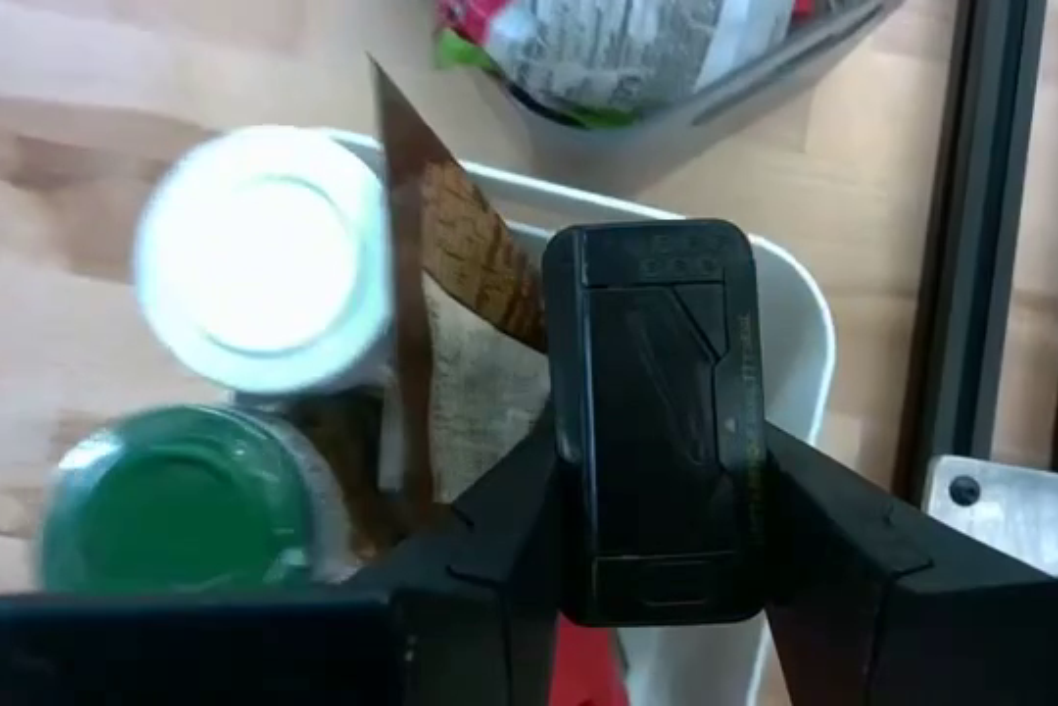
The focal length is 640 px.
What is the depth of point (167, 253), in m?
0.105
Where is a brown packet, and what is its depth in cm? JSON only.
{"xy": [461, 255], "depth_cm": 11.0}
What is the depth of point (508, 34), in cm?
14.4
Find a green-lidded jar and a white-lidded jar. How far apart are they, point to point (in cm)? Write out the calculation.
Green-lidded jar: pixel (167, 520), depth ≈ 10.2 cm
White-lidded jar: pixel (265, 255), depth ≈ 10.5 cm
Difference in the image plane ≈ 4.5 cm
Depth difference = 10.5 − 10.2 = 0.3 cm
Distance = √(difference in the image plane² + depth difference²) = √(4.5² + 0.3²) = 4.5 cm
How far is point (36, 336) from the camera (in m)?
0.212
